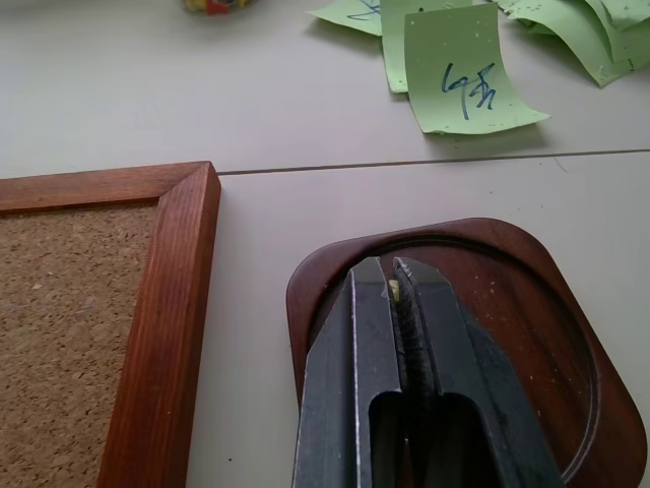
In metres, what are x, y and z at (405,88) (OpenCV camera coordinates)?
(0.044, -0.080, 0.204)

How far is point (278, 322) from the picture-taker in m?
0.138

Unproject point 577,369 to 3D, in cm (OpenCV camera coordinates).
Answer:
(7.5, 3.7, 11.5)

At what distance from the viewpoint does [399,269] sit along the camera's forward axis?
9.0cm

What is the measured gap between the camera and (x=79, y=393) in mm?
117

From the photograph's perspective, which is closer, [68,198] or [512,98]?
[68,198]

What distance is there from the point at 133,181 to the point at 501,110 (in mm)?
168

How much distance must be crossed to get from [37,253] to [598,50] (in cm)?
27.5

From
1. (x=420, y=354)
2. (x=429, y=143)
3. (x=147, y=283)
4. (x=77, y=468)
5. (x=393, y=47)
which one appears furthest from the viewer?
(x=393, y=47)

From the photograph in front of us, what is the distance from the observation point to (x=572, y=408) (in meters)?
0.110

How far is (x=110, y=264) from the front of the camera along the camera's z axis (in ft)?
0.464

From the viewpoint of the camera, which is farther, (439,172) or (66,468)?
(439,172)

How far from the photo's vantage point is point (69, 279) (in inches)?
5.48

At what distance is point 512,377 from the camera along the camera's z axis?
6.2 cm

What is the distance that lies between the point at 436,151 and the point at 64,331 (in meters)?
0.163

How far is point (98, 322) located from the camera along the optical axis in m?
0.129

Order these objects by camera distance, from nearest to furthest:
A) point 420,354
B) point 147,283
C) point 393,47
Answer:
point 420,354, point 147,283, point 393,47

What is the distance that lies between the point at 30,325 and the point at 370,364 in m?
0.124

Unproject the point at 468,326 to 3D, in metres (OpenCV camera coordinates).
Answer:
(0.026, 0.014, 0.070)

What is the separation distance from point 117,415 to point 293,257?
0.076 meters

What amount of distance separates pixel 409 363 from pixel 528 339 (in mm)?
74

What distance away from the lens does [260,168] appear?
0.180 metres

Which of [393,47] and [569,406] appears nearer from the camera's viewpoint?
[569,406]
